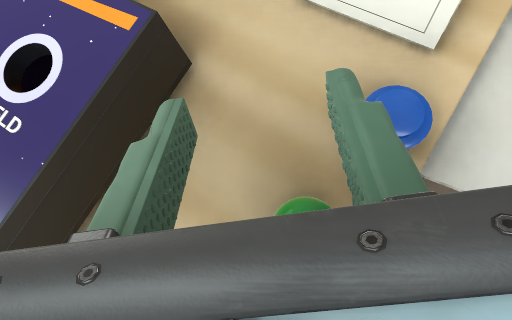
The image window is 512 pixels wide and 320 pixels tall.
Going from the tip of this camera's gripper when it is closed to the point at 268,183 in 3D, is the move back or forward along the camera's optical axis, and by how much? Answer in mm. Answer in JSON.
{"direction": "forward", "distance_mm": 62}

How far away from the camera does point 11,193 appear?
0.582 feet

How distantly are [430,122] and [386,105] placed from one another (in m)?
0.024

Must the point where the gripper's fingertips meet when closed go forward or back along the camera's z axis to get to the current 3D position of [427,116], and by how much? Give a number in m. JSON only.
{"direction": "forward", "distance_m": 0.028}

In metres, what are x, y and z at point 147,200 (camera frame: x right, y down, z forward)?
(-0.031, 0.011, 0.102)

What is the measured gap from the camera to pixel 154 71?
0.213m

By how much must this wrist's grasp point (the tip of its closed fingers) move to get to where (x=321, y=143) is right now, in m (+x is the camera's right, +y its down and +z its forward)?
(0.038, 0.013, 0.063)

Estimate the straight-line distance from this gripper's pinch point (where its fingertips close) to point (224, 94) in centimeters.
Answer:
8.8

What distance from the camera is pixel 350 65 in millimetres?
223

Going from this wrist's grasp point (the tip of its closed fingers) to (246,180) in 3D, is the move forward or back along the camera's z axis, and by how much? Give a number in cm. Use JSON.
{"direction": "forward", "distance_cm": 6.5}

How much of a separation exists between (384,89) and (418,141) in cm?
3.2

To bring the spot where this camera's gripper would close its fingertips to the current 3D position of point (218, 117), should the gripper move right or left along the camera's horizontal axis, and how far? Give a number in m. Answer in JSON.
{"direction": "left", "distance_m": 0.025}

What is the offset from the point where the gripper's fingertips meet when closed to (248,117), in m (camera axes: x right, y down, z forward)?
(-0.005, -0.004, 0.076)

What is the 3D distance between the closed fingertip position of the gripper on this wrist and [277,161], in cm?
7.0

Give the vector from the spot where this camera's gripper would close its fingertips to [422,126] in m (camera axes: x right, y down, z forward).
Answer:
(0.082, 0.006, 0.028)

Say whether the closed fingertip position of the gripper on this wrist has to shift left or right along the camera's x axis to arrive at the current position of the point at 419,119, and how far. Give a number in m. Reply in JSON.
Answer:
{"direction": "right", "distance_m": 0.078}

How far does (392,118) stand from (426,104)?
21 millimetres

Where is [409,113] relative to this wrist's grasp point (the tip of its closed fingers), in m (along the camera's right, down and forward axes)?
(0.074, 0.000, 0.025)

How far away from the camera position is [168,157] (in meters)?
0.120

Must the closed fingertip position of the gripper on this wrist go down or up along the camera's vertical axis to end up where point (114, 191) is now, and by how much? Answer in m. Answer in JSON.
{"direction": "down", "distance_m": 0.032}
